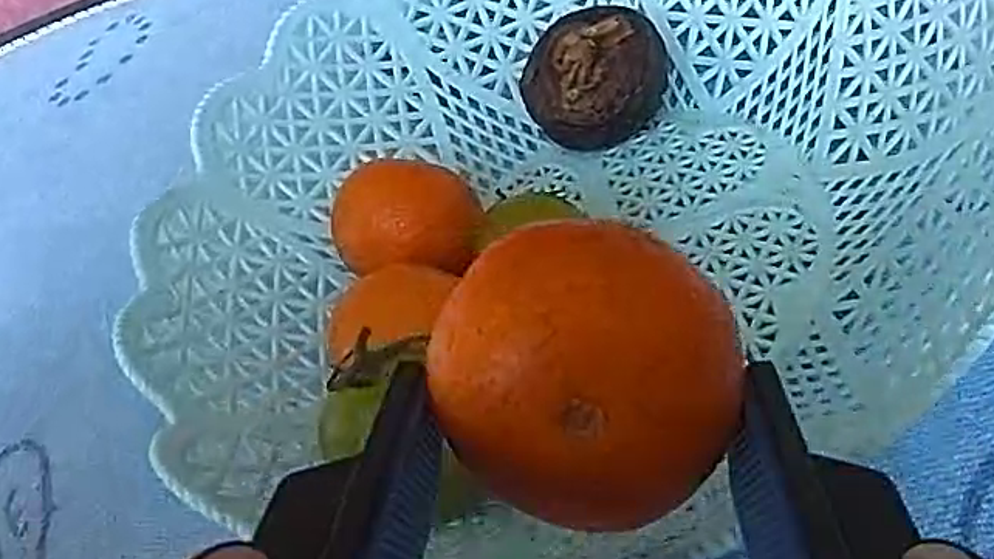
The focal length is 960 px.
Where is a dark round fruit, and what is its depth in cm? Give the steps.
Location: (599, 70)
Opposite edges: (531, 117), (660, 37)
Apparent span = sqrt((660 - 531)**2 + (117 - 37)**2) = 152 px
Physical span ~ 4.2 cm
Depth = focal length * physical span / apparent span = 960 * 4.2 / 152 = 26.5 cm
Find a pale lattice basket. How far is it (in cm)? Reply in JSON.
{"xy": [858, 147], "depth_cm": 22.7}
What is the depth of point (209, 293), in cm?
22.1
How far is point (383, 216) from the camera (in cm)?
22.6
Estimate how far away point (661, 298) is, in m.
0.11
